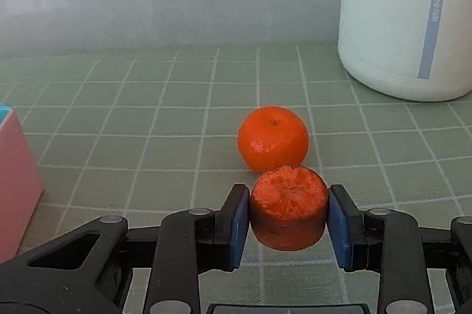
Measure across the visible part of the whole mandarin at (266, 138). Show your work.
True size ≈ 3.9 cm
Edge pixels: (237, 146), (307, 129)
Size in pixels = √((307 − 237)² + (146 − 129)²) = 72 px
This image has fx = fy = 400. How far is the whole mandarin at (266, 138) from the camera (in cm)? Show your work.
Depth = focal length × true size / size in pixels = 400 × 3.9 / 72 = 21.7 cm
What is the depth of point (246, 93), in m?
0.31
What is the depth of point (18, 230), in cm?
17.0
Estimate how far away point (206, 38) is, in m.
0.40
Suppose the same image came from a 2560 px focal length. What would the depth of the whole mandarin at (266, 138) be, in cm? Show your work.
Depth = focal length × true size / size in pixels = 2560 × 3.9 / 72 = 138.7 cm
